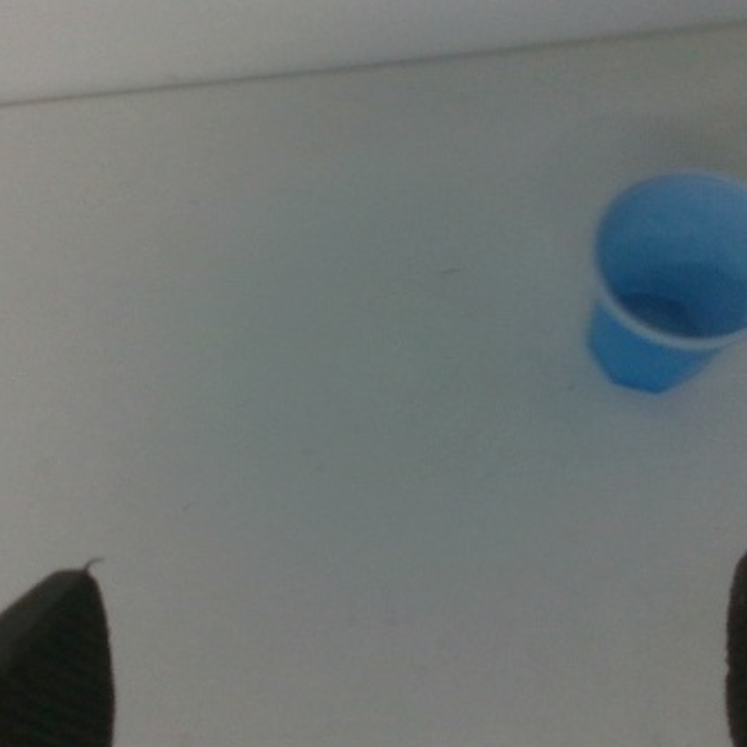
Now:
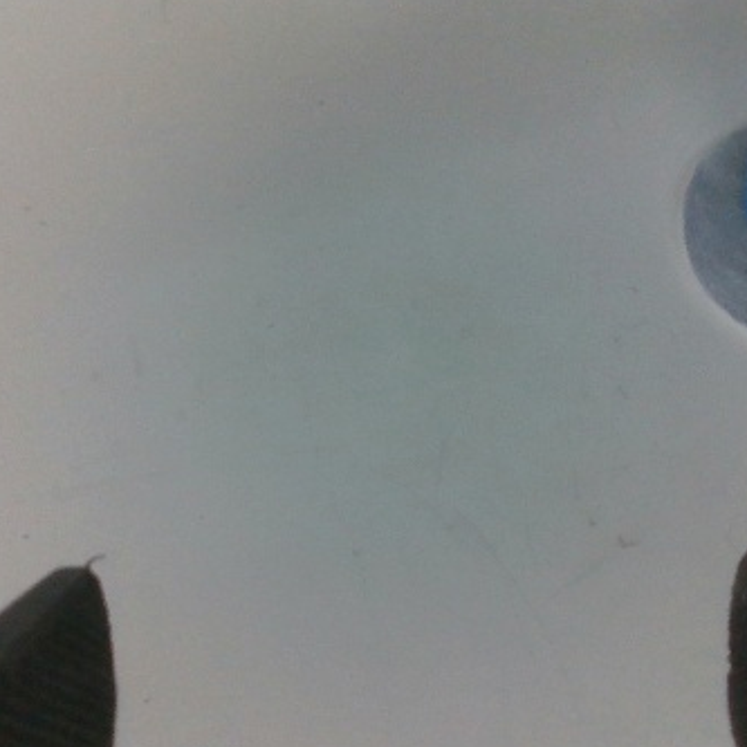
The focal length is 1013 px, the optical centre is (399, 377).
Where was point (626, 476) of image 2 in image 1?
out of view
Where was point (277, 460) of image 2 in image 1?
[501, 729]
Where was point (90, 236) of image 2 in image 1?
[349, 487]
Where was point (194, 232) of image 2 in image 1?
[440, 496]
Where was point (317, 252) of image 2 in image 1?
[548, 532]
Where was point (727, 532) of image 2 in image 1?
out of view
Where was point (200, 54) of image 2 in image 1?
[456, 326]
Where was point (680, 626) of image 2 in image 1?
out of view
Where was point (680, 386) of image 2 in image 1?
out of view
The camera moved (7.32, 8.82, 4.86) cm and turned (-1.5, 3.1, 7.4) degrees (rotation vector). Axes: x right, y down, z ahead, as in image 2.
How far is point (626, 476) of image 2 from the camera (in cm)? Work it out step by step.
Same point in image 1: out of view, so can't triangulate
Depth ≈ 32.5 cm
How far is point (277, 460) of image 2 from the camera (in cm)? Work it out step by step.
Same point in image 1: (501, 729)
Lens distortion: small
Corrected for the turn = (501, 729) rotated by (1.5, -3.1, -7.4) degrees = (488, 686)
Shift in y = 686 - 460 = 226 px
Pixels from centre = 686 - 377 = 309 px
Depth = (focal length × move down - pixels from centre × move ahead) / shift = (1013 × 8.82 - 309 × 4.86) / 226 = (8934.66 - 1501.74) / 226 = 7432.92 / 226 = 32.9 cm
